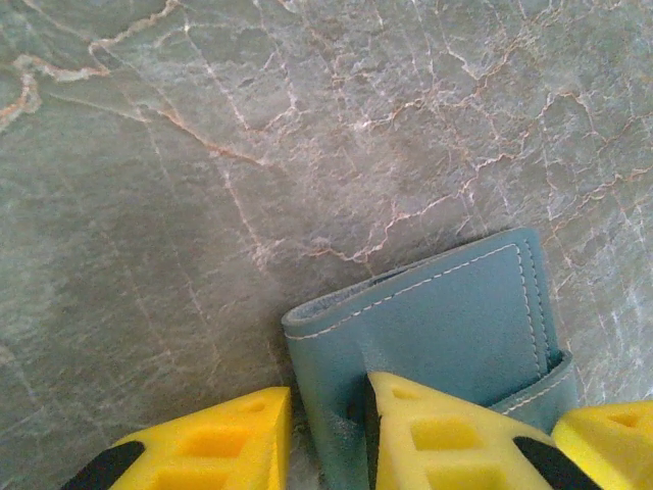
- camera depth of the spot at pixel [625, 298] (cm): 15
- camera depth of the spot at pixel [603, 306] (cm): 15
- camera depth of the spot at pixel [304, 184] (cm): 9
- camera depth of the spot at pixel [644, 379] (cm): 16
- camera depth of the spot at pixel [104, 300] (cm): 8
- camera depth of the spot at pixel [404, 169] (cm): 10
